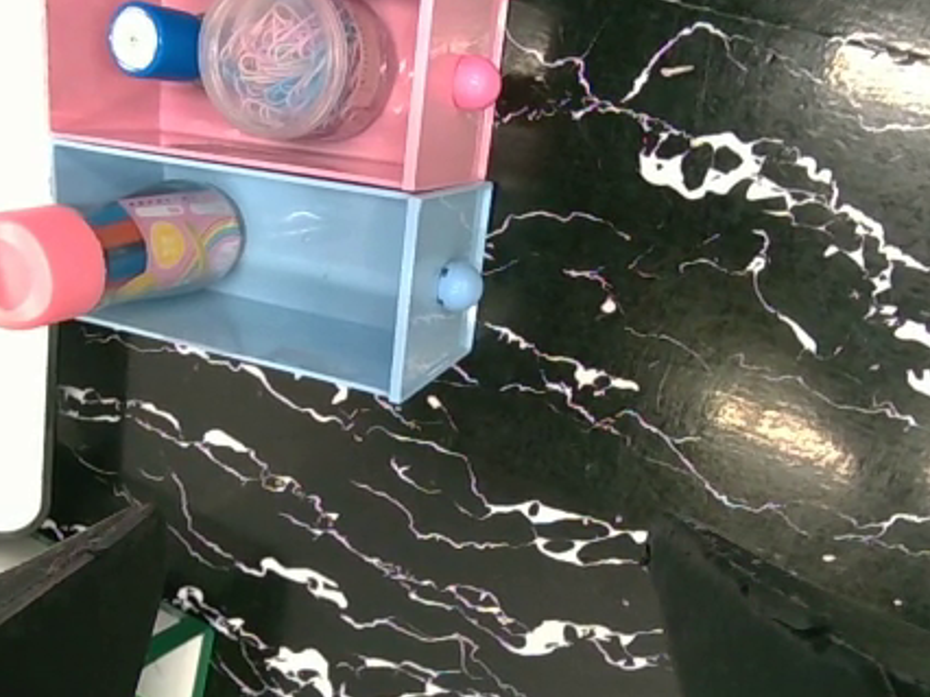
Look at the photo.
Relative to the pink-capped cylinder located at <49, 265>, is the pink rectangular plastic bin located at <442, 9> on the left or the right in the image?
right

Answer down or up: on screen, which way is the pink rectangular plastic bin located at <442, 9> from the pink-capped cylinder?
up

